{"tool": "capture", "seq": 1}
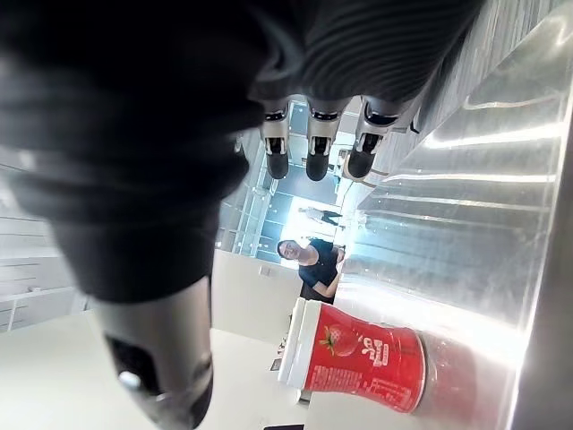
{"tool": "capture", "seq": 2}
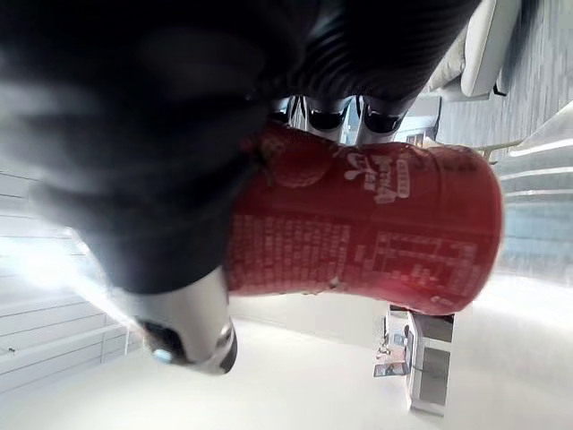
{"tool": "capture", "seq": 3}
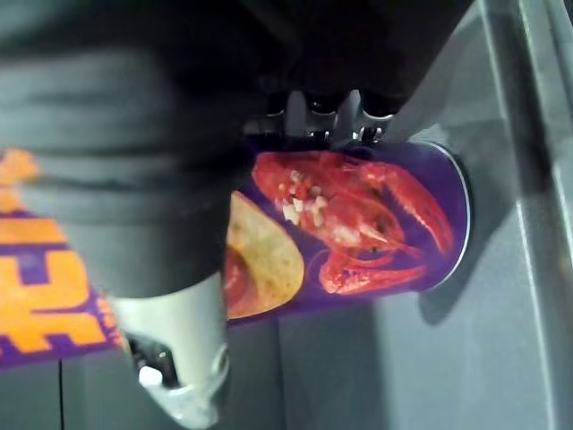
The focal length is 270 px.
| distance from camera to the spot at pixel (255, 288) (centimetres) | 9.8 |
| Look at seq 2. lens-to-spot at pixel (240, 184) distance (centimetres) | 6.5 |
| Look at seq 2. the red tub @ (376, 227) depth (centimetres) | 7.9 |
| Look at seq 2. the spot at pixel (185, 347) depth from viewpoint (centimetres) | 7.6 |
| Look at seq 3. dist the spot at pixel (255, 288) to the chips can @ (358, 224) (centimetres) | 4.7 |
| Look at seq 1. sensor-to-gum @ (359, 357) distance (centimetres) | 18.5 |
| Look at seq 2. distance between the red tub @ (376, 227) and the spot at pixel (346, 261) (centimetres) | 1.3 |
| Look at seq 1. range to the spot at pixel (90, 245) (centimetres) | 5.3 |
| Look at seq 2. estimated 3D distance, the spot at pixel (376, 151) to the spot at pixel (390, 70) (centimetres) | 2.3 |
